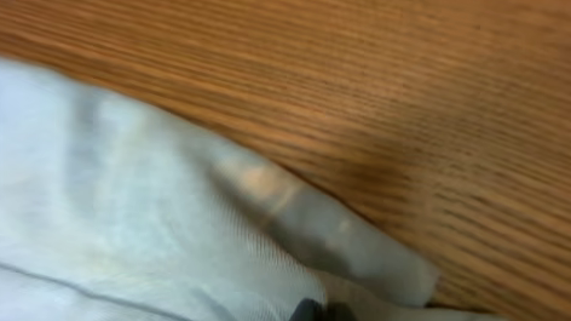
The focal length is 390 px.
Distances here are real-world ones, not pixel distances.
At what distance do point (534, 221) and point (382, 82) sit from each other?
0.062m

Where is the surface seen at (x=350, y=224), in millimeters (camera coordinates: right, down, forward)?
(20, 20, 118)

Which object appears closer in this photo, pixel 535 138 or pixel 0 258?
pixel 535 138

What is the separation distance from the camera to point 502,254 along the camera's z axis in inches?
4.29

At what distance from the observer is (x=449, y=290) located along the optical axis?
0.363 feet

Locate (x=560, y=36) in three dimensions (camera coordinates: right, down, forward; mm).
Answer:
(84, -38, 114)

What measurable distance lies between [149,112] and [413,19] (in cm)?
9.2

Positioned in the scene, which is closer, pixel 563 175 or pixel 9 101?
pixel 563 175

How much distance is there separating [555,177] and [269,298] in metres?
0.092

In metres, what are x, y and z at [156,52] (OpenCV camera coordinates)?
(-0.044, -0.037, 0.141)

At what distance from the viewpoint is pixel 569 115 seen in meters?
0.110

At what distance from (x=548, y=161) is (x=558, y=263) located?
1.18 inches

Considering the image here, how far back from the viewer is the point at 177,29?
14.0 cm

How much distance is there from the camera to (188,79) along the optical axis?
0.137 m

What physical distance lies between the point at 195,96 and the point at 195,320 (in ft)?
0.237

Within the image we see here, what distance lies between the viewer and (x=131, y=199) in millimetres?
131

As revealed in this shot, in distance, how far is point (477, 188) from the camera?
113mm

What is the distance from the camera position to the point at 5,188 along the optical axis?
0.141 metres

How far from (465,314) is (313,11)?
0.346ft

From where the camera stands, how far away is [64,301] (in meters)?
0.132

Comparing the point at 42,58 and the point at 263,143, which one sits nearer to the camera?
the point at 263,143
